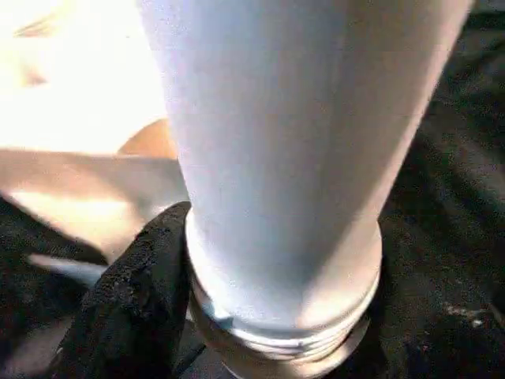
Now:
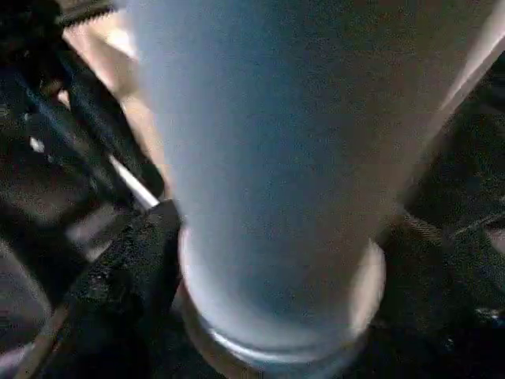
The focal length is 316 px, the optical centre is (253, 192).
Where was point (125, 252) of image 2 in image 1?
on the gripper
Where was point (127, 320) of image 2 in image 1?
on the gripper
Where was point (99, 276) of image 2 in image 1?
on the gripper
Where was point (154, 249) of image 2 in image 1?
on the gripper
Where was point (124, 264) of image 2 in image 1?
on the gripper
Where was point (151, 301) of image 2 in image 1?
on the gripper
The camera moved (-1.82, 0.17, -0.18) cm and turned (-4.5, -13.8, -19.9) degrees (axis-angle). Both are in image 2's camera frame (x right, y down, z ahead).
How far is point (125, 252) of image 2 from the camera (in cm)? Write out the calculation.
In image 1: it moves with the camera, so can't triangulate
Depth ≈ 7.4 cm
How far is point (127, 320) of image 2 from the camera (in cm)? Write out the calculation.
In image 1: it moves with the camera, so can't triangulate
Depth ≈ 6.5 cm
